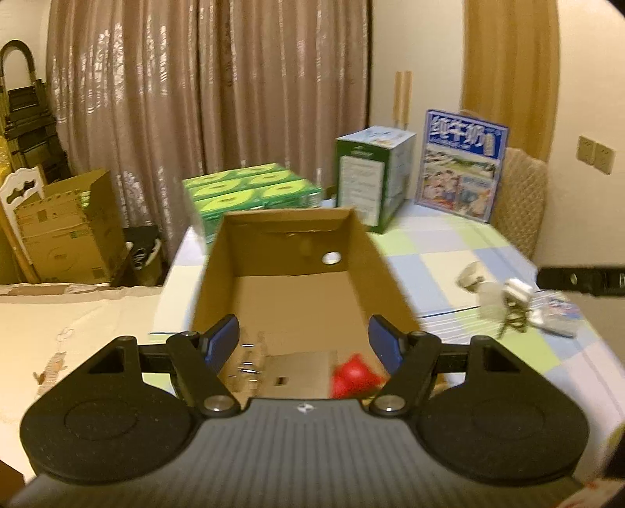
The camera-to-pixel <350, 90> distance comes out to 139 cm.
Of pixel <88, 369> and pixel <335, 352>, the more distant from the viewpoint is pixel <335, 352>.
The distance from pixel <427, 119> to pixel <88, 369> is 81 cm.
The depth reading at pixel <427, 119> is 66 cm.
